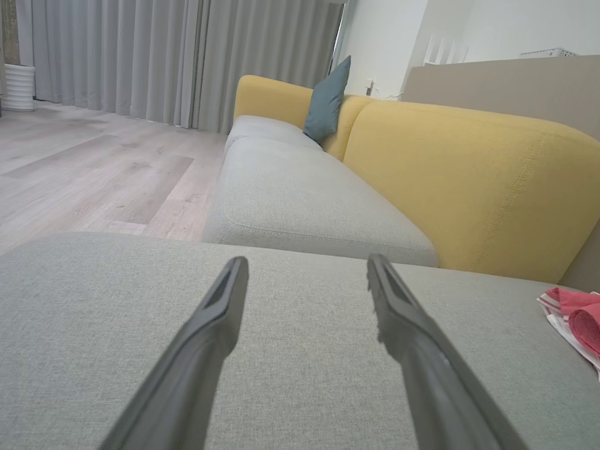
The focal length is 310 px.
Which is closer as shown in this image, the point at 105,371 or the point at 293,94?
the point at 105,371

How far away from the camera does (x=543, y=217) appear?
0.658 m

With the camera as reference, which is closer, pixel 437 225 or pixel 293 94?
pixel 437 225

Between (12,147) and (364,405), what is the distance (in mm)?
2315

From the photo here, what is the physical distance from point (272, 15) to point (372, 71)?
63.80 inches

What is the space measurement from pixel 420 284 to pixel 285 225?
30.4cm

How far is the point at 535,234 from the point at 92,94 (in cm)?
399.1

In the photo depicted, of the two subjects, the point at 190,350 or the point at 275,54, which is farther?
the point at 275,54

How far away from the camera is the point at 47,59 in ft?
10.011

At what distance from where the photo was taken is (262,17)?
3.216 m

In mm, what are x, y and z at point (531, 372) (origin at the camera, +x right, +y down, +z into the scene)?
(252, 160, 312)

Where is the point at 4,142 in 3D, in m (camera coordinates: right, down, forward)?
(-1.721, -0.481, 1.758)

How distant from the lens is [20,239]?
959 millimetres

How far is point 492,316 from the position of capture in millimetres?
402

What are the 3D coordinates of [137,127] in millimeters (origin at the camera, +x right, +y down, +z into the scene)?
(-1521, -912, 2911)

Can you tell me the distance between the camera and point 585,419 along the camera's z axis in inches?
10.56

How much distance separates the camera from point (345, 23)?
315.6 centimetres

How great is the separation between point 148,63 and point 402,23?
258.5 cm

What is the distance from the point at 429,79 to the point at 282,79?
2268mm

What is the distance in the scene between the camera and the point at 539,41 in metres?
1.249

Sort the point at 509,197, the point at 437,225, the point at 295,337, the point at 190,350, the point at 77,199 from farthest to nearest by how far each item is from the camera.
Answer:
the point at 77,199, the point at 437,225, the point at 509,197, the point at 295,337, the point at 190,350

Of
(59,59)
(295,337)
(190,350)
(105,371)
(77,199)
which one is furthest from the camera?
(59,59)

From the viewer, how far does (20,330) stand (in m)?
0.251
